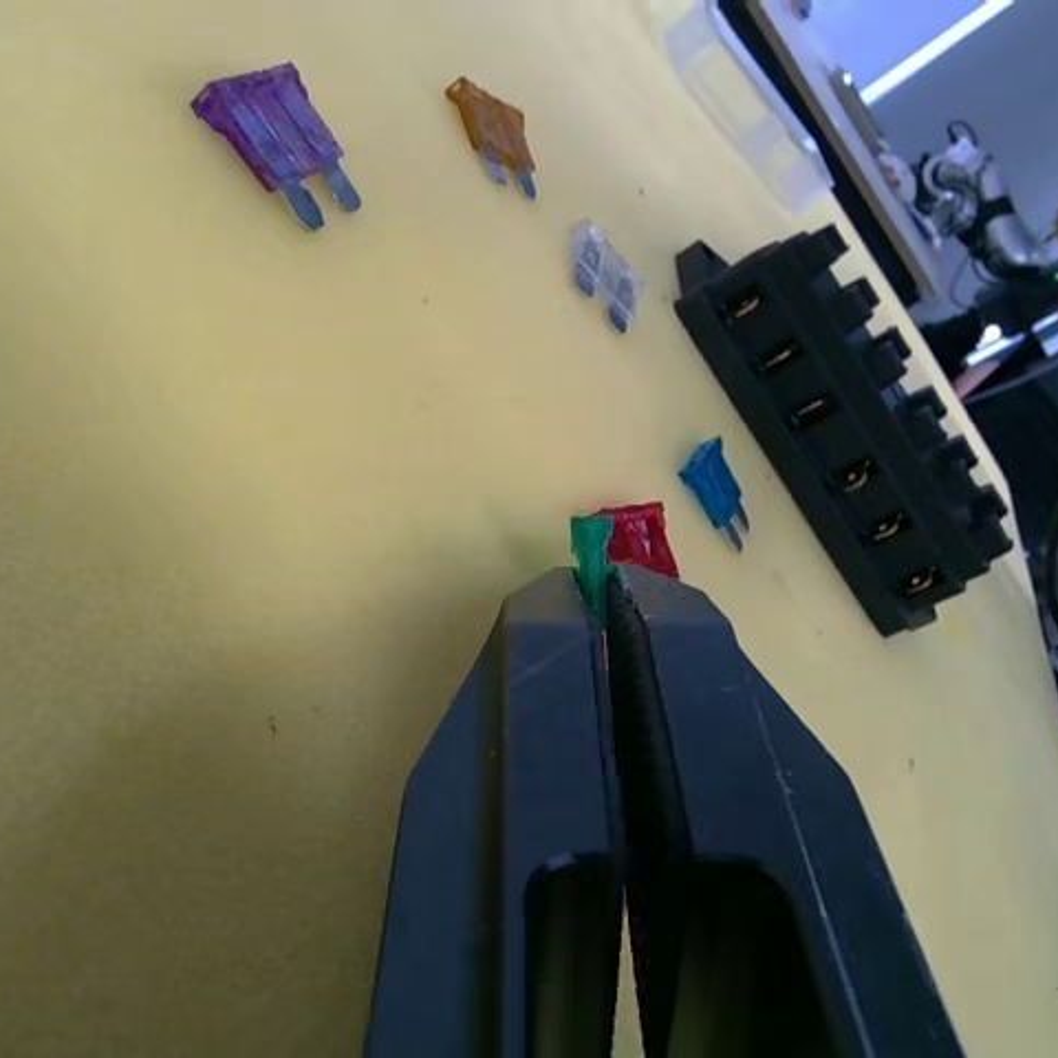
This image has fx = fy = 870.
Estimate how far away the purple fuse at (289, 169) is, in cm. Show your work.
Actual size ≈ 2.2 cm
Opposite edges: (237, 76), (322, 228)
Apparent size = √((322 - 237)² + (228 - 76)²) = 174 px
Depth = focal length · actual size / apparent size = 870 · 2.2 / 174 = 11.0 cm
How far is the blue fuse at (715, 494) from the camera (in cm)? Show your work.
Actual size ≈ 2.3 cm
Opposite edges: (697, 447), (736, 550)
Apparent size = √((736 - 697)² + (550 - 447)²) = 110 px
Depth = focal length · actual size / apparent size = 870 · 2.3 / 110 = 18.2 cm
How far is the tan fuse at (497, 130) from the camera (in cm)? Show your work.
Actual size ≈ 2.5 cm
Opposite edges: (475, 85), (531, 197)
Apparent size = √((531 - 475)² + (197 - 85)²) = 125 px
Depth = focal length · actual size / apparent size = 870 · 2.5 / 125 = 17.4 cm
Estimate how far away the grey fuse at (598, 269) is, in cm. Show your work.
Actual size ≈ 2.3 cm
Opposite edges: (573, 238), (634, 313)
Apparent size = √((634 - 573)² + (313 - 238)²) = 97 px
Depth = focal length · actual size / apparent size = 870 · 2.3 / 97 = 20.6 cm
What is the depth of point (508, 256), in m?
0.164
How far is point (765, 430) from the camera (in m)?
0.224
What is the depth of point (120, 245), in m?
0.095
